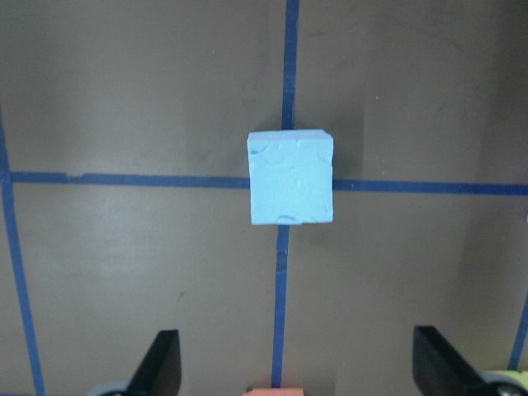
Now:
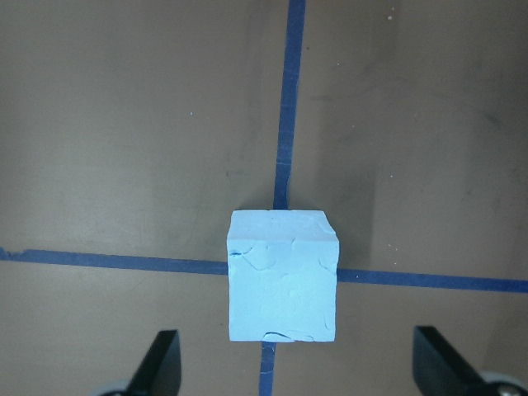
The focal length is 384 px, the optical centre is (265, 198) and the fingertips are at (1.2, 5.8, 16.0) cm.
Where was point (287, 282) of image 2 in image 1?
[294, 173]
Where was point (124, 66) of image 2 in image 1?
[159, 15]
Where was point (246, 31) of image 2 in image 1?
out of view
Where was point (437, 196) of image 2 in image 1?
[415, 114]
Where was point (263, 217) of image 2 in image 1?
[274, 133]
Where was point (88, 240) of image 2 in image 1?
[134, 163]
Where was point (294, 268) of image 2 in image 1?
[299, 162]
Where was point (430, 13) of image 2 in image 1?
out of view
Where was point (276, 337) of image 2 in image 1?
[287, 221]
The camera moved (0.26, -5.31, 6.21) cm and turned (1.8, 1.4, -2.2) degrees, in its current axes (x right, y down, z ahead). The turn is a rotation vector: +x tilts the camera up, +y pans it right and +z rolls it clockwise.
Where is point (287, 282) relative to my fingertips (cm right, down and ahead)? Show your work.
Match in image 1: (294, 173)
Lens distortion: small
Corrected for the turn = (294, 173) rotated by (-1.8, -1.4, 2.2) degrees = (285, 186)
Shift in y = 186 − 282 = -96 px
Pixels from centre = 186 − 198 = -12 px
Depth = (focal length × move down − pixels from centre × move ahead) / shift = (384 × (-5.31) − (-12) × 6.21) / (-96) = (-2039.04 − (-74.52)) / (-96) = -1964.52 / (-96) = 20.5 cm
Right of the camera = (x − centre x) × depth / focal length = (287 − 265) × 20.5 / 384 = 1.2 cm
Down from the camera = (y − centre y) × depth / focal length = (282 − 198) × 20.5 / 384 = 4.5 cm
Offset = (right, down, depth) − fingertips = (1.2, 4.5, 20.5) − (1.2, 5.8, 16.0) = (0.0, -1.3, 4.5) cm
Between the fingers? no
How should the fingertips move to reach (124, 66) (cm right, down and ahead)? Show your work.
Match in image 1: (159, 15)
Lens distortion: small
Corrected for the turn = (159, 15) rotated by (-1.8, -1.4, 2.2) degrees = (157, 24)
Shift in y = 24 − 66 = -42 px
Pixels from centre = 24 − 198 = -174 px
Depth = (focal length × move down − pixels from centre × move ahead) / shift = (384 × (-5.31) − (-174) × 6.21) / (-42) = (-2039.04 − (-1080.54)) / (-42) = -958.5 / (-42) = 22.8 cm
Right of the camera = (x − centre x) × depth / focal length = (124 − 265) × 22.8 / 384 = -8.4 cm
Down from the camera = (y − centre y) × depth / focal length = (66 − 198) × 22.8 / 384 = -7.8 cm
Offset = (right, down, depth) − fingertips = (-8.4, -7.8, 22.8) − (1.2, 5.8, 16.0) = (-9.6, -13.6, 6.8) cm
Between the fingers? no
